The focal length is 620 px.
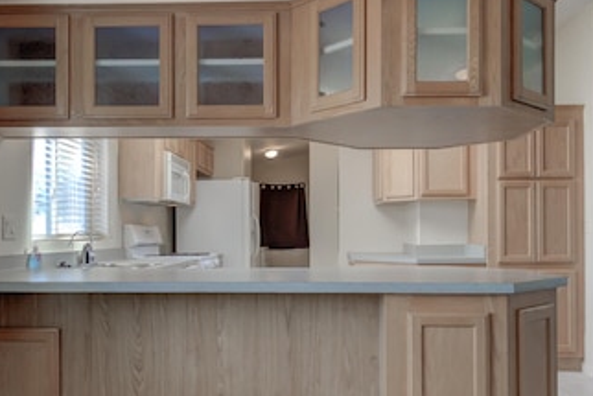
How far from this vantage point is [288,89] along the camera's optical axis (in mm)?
2733

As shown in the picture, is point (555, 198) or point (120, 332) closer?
point (120, 332)

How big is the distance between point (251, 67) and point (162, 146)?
6.89ft

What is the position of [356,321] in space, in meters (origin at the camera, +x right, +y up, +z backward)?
(0.24, -0.49, -2.45)

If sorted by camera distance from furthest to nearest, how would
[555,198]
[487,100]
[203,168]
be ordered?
[203,168], [555,198], [487,100]

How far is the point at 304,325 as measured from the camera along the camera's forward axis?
2462 millimetres

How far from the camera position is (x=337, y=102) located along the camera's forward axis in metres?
2.51

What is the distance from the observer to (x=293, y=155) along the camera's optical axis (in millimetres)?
9381

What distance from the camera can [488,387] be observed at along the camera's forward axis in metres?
2.20

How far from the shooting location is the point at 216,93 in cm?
276

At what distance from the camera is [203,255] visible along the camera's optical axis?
18.2ft

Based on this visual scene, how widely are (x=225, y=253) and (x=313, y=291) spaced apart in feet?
12.3

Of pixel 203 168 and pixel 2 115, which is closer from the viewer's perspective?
pixel 2 115

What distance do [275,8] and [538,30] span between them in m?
1.09

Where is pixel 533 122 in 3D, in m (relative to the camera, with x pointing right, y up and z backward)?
(1.01, 0.32, -2.69)

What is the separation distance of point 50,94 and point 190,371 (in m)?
1.35

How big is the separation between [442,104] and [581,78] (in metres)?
2.93

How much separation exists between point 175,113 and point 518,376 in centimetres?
176

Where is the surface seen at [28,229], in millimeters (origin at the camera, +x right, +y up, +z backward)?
(-1434, -170, -3296)

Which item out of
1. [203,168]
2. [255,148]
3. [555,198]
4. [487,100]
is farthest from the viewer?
[255,148]

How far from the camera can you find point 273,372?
246 centimetres

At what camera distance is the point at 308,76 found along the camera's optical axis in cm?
265

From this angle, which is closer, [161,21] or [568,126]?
[161,21]
